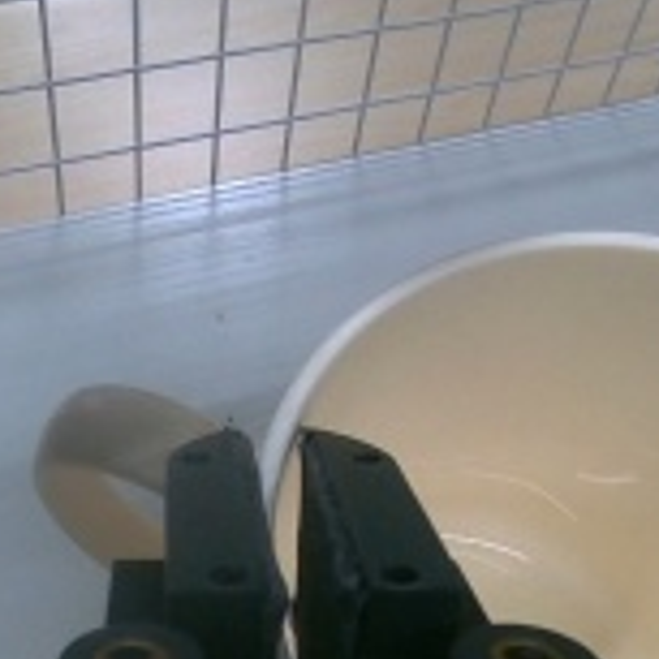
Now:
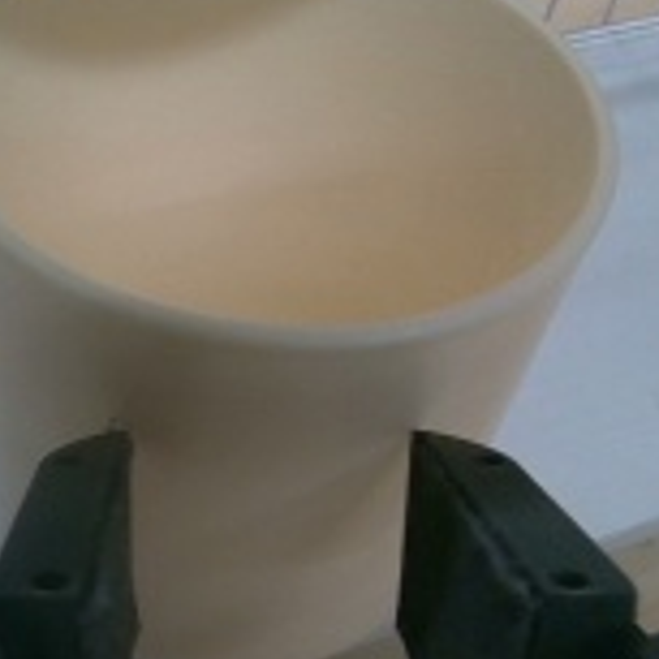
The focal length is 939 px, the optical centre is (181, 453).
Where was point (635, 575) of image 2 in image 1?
out of view
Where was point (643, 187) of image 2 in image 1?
out of view
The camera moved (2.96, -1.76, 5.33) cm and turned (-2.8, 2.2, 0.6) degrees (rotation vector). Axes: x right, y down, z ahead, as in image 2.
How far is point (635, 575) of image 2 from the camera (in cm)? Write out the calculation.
Match in image 1: out of view, so can't triangulate
Depth by eye ≈ 19.8 cm
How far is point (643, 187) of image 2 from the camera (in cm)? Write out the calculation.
Match in image 1: out of view, so can't triangulate
Depth by eye ≈ 24.7 cm
